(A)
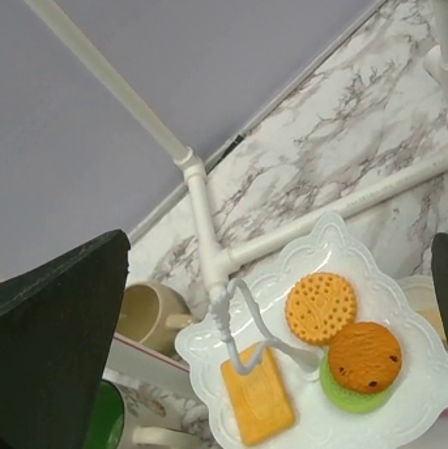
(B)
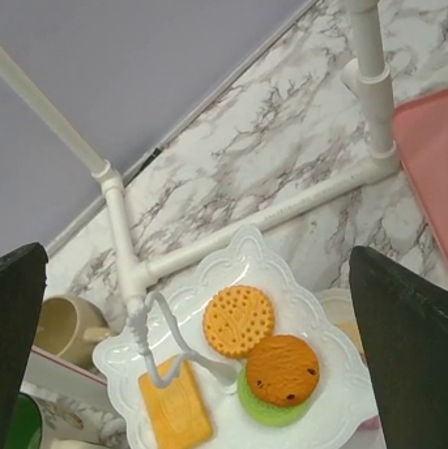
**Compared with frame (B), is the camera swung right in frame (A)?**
no

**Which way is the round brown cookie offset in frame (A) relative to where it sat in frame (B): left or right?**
right

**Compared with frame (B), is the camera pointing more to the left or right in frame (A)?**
left

